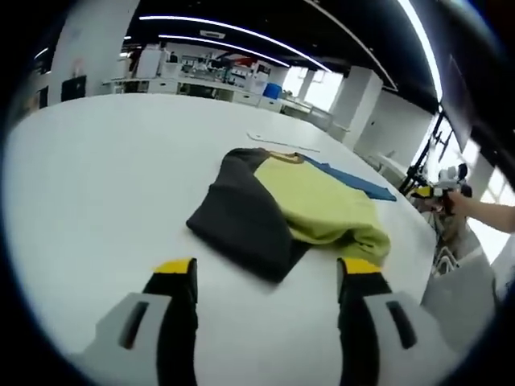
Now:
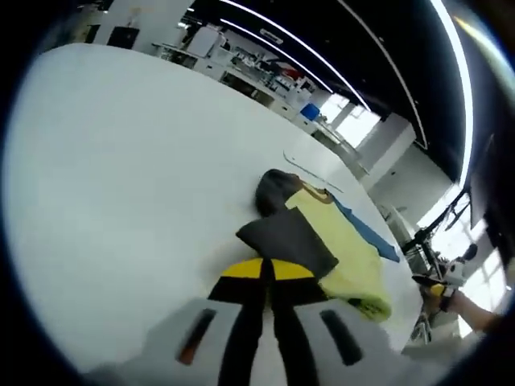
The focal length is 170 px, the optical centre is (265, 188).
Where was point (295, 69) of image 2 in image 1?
[246, 56]
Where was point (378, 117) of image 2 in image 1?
[341, 75]
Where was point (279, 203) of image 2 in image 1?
[247, 175]
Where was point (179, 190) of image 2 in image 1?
[158, 189]
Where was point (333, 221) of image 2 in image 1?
[309, 177]
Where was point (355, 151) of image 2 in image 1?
[328, 114]
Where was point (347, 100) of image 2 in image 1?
[305, 69]
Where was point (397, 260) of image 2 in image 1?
[394, 199]
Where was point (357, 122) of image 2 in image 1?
[322, 86]
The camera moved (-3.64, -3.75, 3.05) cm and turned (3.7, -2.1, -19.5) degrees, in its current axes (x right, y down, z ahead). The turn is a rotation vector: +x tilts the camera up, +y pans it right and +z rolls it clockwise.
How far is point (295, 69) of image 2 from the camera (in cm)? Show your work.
In image 1: (246, 56)
Lens distortion: too large to triangulate
Depth ≈ 576.8 cm
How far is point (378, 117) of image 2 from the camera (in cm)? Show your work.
In image 1: (341, 75)
Lens distortion: too large to triangulate
Depth ≈ 458.8 cm
